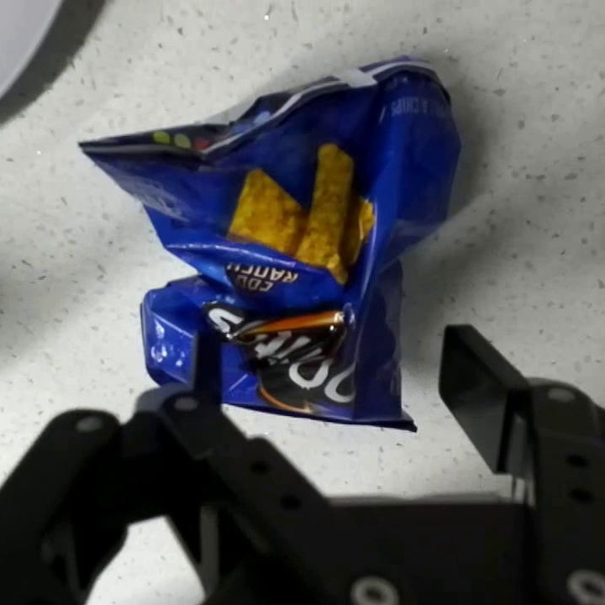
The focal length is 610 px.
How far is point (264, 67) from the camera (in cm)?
21.2
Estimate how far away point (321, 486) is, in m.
0.307
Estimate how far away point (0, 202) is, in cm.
25.0
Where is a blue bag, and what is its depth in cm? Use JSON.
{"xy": [236, 183], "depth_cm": 16.6}
